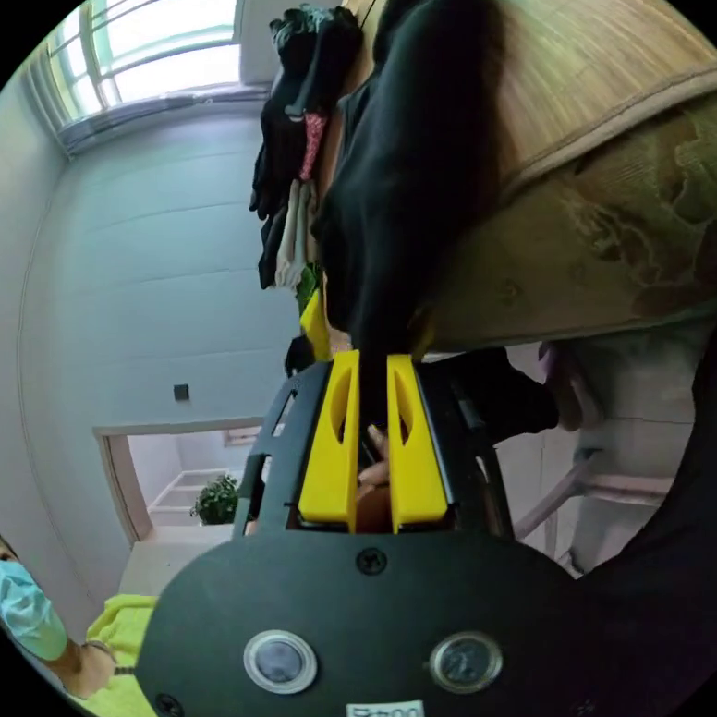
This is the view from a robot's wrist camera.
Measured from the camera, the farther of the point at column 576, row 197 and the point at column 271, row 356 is the point at column 271, row 356.
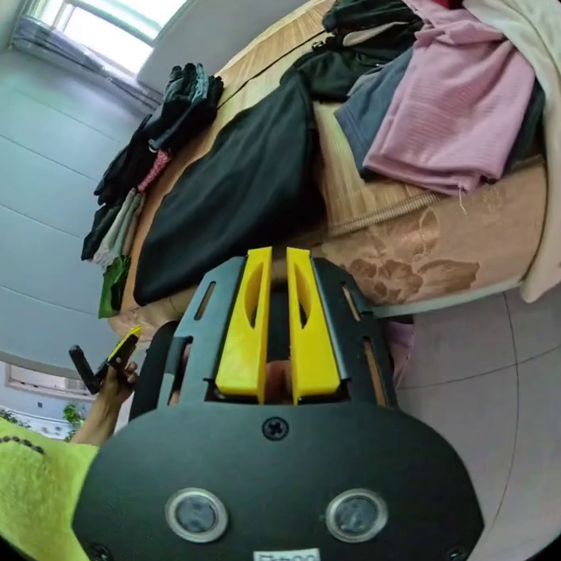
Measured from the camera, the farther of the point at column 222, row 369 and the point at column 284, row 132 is the point at column 284, row 132.
